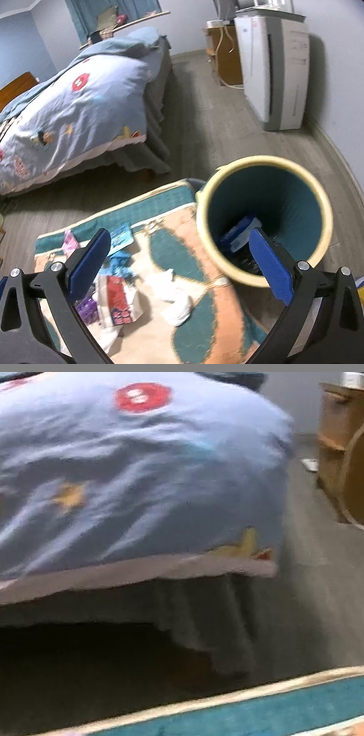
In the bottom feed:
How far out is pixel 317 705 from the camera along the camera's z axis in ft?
1.21

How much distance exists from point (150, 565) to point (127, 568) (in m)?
0.03

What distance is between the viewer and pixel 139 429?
21.16 inches

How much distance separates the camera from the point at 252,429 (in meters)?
0.53

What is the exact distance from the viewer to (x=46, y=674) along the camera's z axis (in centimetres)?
77.8

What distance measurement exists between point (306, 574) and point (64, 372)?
2.567 feet

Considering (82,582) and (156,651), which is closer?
(82,582)

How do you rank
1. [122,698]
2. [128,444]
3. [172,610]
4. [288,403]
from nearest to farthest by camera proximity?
[128,444] → [172,610] → [122,698] → [288,403]

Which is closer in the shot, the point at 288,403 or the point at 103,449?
the point at 103,449

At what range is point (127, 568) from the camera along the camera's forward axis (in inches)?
21.50

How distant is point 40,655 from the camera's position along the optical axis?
0.84 meters

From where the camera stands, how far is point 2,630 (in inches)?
36.41

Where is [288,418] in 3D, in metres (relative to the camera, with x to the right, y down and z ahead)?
(0.143, -0.198, 0.573)

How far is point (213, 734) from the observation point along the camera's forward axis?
0.35m

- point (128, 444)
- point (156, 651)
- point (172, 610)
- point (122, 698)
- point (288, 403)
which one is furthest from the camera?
point (288, 403)

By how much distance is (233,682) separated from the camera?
73.5 cm

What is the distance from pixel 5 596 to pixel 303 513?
1.21 m

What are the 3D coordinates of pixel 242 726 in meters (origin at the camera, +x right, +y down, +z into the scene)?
(0.053, 0.152, 0.353)

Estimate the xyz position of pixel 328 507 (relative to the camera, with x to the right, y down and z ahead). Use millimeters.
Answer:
(573, -204, 1640)

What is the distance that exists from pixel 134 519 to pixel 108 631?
434 mm

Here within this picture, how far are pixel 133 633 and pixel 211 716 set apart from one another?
0.54m

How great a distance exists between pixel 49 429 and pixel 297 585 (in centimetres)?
72.5

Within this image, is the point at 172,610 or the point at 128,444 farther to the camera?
the point at 172,610
